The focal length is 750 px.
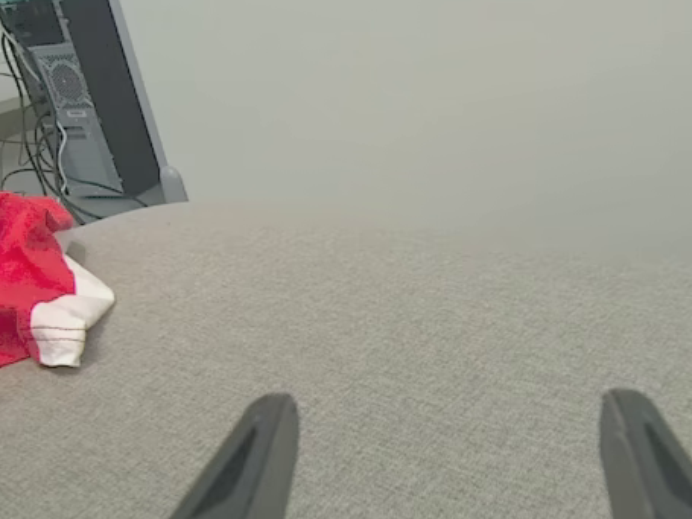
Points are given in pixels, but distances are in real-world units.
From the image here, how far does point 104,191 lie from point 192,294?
1.552 metres

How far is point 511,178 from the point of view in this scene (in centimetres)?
74.7

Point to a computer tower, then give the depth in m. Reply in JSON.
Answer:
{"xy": [75, 89], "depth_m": 1.768}

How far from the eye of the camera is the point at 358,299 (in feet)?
1.141

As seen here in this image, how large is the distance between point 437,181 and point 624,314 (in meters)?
0.528

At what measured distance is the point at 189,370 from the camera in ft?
1.010

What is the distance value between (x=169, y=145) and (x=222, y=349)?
0.859m

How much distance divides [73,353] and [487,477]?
0.621 feet

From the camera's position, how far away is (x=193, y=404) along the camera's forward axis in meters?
0.282

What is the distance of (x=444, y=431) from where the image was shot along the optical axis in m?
0.239

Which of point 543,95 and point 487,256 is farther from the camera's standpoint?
point 543,95

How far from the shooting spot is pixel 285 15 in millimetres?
872

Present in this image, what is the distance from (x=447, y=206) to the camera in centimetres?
81.9

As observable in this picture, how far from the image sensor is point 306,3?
842 mm

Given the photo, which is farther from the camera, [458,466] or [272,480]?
[458,466]

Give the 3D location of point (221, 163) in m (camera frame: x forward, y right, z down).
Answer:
(1.066, -0.165, -0.126)

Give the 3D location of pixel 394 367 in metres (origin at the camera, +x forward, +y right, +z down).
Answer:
(0.282, 0.018, 0.041)

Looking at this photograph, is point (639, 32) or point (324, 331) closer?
point (324, 331)
